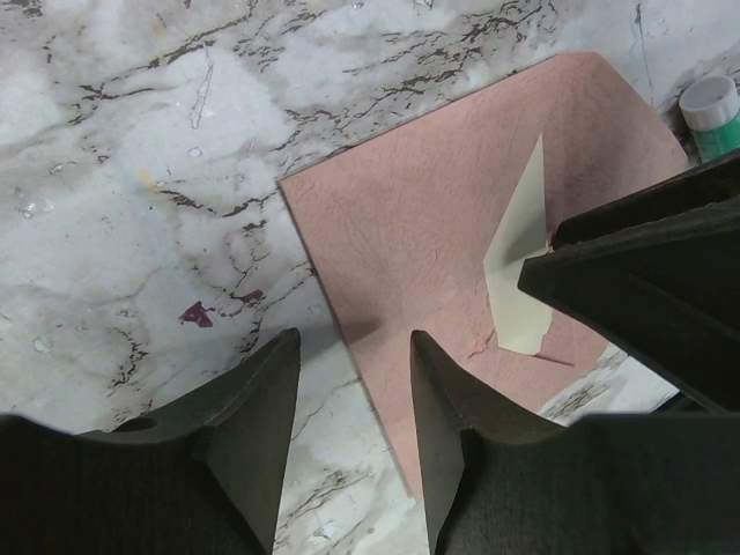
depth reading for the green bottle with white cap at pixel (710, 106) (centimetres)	19
